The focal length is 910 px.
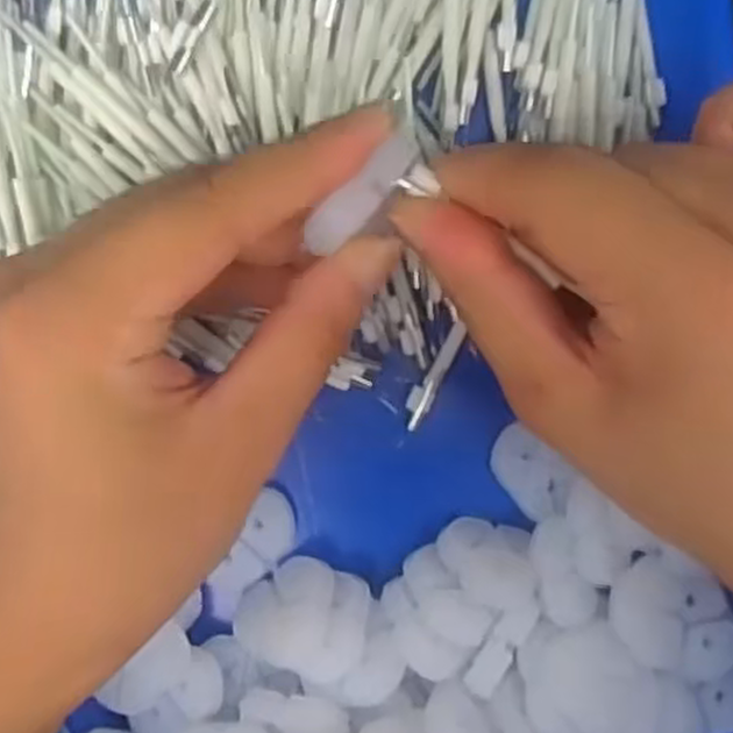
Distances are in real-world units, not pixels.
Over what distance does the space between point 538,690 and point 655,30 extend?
216 mm

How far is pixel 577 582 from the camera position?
0.292 meters

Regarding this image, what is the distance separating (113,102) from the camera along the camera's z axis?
0.264m

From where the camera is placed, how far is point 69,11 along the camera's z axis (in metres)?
0.269

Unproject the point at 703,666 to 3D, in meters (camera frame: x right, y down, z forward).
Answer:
(0.116, 0.103, 0.307)

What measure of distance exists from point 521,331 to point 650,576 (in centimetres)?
13.1

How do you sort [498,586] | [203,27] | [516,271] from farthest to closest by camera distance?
1. [498,586]
2. [203,27]
3. [516,271]

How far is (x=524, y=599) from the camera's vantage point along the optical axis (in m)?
0.291

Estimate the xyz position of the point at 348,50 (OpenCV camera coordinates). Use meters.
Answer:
(-0.005, -0.095, 0.272)

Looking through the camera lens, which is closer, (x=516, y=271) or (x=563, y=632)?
(x=516, y=271)

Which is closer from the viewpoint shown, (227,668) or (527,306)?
(527,306)

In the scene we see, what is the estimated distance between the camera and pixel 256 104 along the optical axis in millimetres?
266

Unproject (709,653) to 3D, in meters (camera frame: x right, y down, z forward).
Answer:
(0.118, 0.099, 0.308)

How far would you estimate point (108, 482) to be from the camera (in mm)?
199

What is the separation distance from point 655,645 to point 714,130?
0.172 meters

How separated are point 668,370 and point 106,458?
12.3 centimetres

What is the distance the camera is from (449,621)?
287 millimetres

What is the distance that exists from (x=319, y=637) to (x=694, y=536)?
123 millimetres

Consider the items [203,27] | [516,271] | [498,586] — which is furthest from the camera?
[498,586]

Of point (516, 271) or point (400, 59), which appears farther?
point (400, 59)

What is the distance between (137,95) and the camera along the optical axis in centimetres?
26.6

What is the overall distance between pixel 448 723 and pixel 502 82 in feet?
0.673

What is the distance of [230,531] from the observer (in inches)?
8.74
